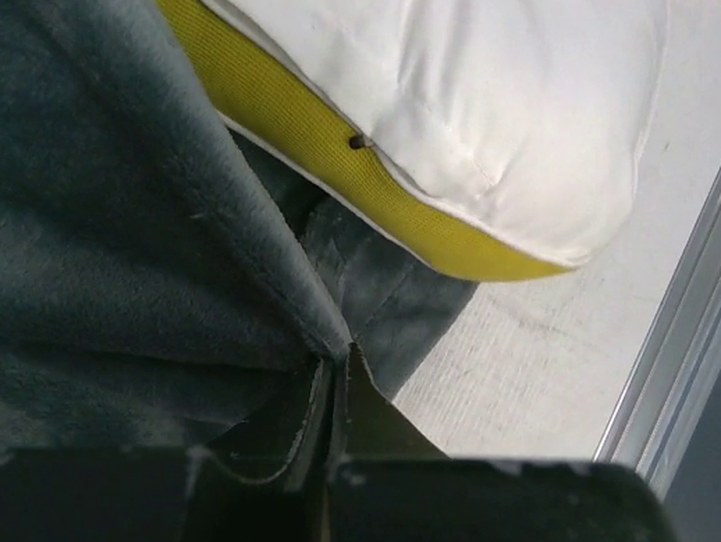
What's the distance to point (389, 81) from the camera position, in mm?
160 millimetres.
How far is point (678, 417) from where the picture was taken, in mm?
397 millimetres.
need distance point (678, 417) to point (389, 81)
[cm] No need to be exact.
37 centimetres.
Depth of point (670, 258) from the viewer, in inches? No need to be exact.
15 inches.
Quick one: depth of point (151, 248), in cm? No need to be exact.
16 centimetres.
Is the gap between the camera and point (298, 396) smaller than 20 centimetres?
Yep.
